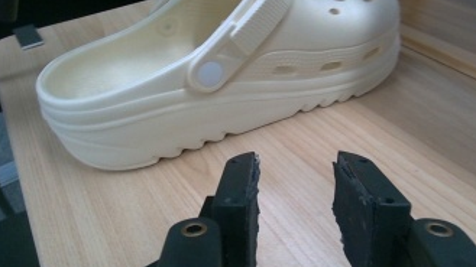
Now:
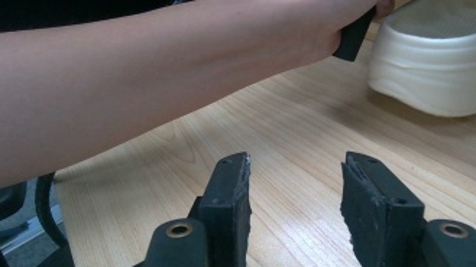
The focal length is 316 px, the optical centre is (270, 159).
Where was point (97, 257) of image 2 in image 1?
[63, 237]
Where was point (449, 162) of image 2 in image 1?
[452, 168]
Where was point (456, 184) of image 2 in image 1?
[459, 191]
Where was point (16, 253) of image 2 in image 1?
out of view
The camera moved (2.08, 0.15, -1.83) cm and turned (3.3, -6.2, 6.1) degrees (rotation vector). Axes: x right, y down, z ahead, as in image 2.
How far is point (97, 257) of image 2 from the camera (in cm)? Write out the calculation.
Match in image 1: (63, 237)
Lens distortion: small
With the camera's turn undone = (63, 237) rotated by (-3.3, 6.2, -6.1) degrees = (115, 270)
Shift in x = 115 - 97 = 18 px
Pixels from centre = 115 - 270 = -155 px
Depth = (focal length * move right - pixels from centre * move ahead) / shift = (316 * 2.08 - (-155) * (-1.83)) / 18 = (657.28 - 283.65) / 18 = 373.63 / 18 = 20.8 cm
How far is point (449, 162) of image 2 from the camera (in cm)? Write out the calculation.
Match in image 1: (452, 168)
Lens distortion: small
With the camera's turn undone = (452, 168) rotated by (-3.3, 6.2, -6.1) degrees = (502, 165)
Shift in x = 502 - 449 = 53 px
Pixels from centre = 502 - 270 = 232 px
Depth = (focal length * move right - pixels from centre * move ahead) / shift = (316 * 2.08 - 232 * (-1.83)) / 53 = (657.28 - (-424.56)) / 53 = 1081.84 / 53 = 20.4 cm
